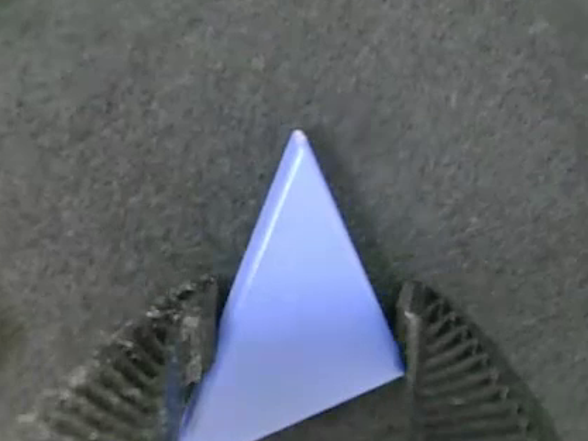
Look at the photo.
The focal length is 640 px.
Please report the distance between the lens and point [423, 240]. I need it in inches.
It's 4.7 in away.
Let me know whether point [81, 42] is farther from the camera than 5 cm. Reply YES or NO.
YES
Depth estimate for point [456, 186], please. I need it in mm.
The depth is 117 mm.
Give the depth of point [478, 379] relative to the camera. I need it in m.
Depth: 0.101 m.
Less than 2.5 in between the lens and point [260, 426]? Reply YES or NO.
NO
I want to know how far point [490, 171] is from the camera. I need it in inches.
It's roughly 4.6 in from the lens.
